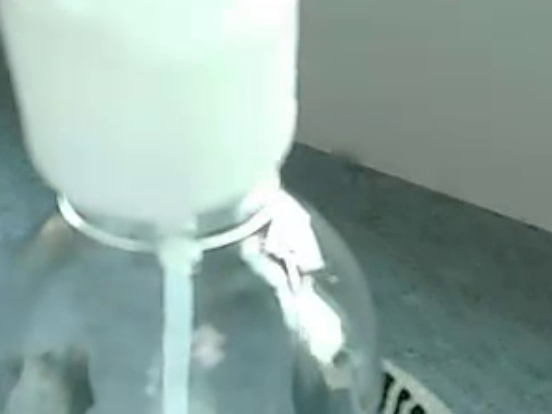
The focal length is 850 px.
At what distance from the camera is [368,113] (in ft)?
1.746

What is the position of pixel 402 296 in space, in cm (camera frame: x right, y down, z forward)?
(6.1, 4.3, 41.7)

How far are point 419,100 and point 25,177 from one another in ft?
0.773

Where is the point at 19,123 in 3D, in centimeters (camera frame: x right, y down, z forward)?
(-16.8, -5.5, 54.7)

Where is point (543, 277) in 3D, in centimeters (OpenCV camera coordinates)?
(13.6, 3.6, 44.8)

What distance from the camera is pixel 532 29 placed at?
0.462 metres

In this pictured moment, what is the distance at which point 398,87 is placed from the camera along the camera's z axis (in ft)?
1.689

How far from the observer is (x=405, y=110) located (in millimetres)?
517

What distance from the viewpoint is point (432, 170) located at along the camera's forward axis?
52.0 cm

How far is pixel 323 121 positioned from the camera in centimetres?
55.1

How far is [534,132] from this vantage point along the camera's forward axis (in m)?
0.480

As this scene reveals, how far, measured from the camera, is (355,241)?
18.06 inches

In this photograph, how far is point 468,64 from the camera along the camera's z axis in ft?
1.598

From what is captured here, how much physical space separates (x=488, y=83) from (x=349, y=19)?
3.63 inches
